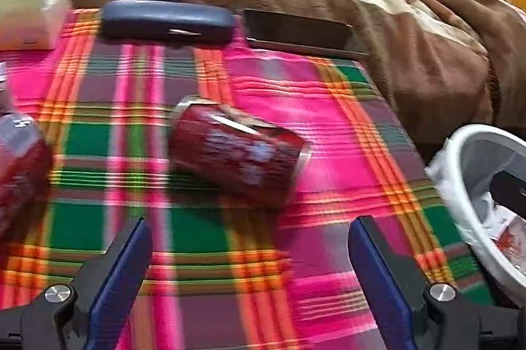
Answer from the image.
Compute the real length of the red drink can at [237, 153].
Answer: Approx. 0.083m
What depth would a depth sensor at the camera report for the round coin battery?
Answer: No round coin battery visible
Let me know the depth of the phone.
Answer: Approx. 0.408m
